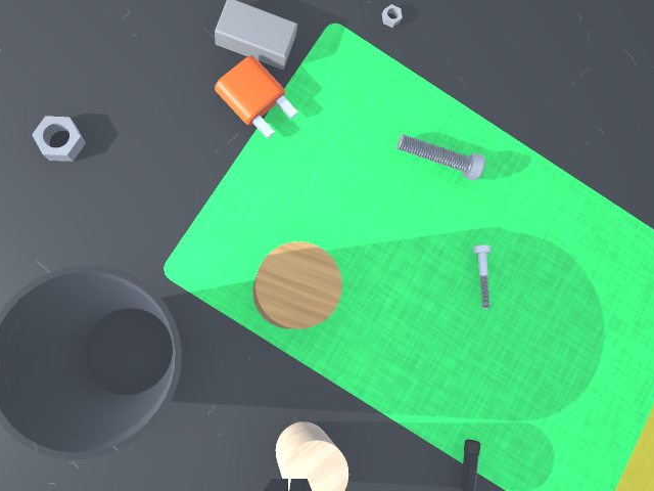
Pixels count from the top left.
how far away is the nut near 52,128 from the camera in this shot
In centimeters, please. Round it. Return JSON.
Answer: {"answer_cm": 37}
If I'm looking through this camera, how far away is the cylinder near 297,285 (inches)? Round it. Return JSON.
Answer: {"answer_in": 13}
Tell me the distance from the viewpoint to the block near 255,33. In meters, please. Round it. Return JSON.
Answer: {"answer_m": 0.38}
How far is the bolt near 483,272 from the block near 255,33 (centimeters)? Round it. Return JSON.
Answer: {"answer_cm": 23}
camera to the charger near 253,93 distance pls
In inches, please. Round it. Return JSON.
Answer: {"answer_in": 15}
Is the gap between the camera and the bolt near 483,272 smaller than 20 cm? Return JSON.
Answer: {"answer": false}
